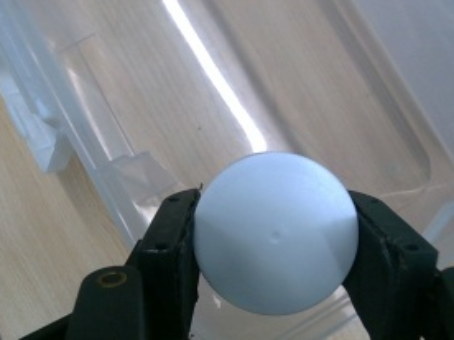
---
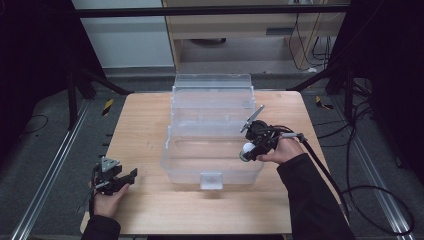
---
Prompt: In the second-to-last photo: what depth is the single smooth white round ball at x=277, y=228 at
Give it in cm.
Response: 8.5 cm

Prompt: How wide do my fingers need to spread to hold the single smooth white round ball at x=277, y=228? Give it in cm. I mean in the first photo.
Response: 4.0 cm

